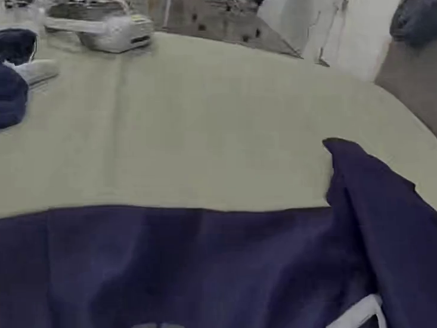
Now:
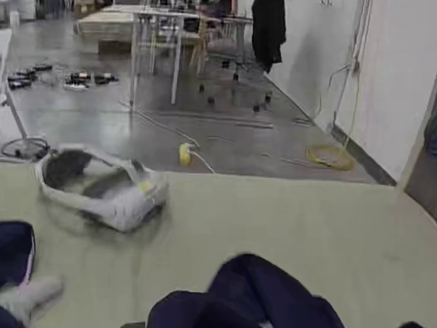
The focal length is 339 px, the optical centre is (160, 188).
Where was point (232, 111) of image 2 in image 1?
[222, 37]
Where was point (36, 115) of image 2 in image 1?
hidden
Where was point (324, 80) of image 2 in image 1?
[313, 17]
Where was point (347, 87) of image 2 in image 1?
[334, 25]
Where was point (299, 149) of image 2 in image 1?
hidden
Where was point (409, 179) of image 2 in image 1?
[379, 71]
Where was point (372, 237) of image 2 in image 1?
[339, 92]
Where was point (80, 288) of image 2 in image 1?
[72, 75]
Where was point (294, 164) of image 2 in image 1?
hidden
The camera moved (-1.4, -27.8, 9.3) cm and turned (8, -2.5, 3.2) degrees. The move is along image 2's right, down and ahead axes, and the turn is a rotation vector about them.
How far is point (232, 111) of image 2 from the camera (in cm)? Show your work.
Match in image 1: (222, 37)
Lens distortion: too large to triangulate
Depth by eye ≈ 279.5 cm
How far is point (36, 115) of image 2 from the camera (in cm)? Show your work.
Match in image 1: hidden, so can't triangulate
Depth by eye ≈ 249.9 cm
